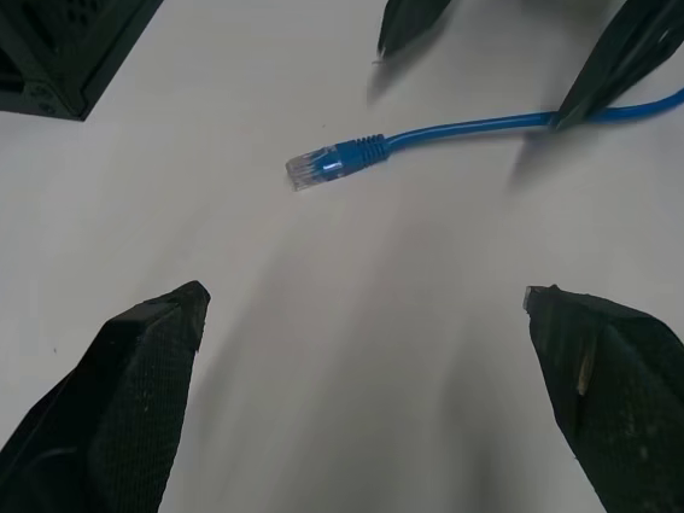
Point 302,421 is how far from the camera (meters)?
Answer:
I'd estimate 0.145 m.
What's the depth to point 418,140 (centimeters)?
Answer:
It's 18.9 cm away.
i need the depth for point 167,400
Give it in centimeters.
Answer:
Point 167,400 sits about 8.0 cm away.
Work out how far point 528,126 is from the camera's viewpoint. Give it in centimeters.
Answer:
Maybe 19.3 cm.
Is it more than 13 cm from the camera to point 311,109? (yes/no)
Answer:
yes
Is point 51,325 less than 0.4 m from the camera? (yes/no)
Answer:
yes
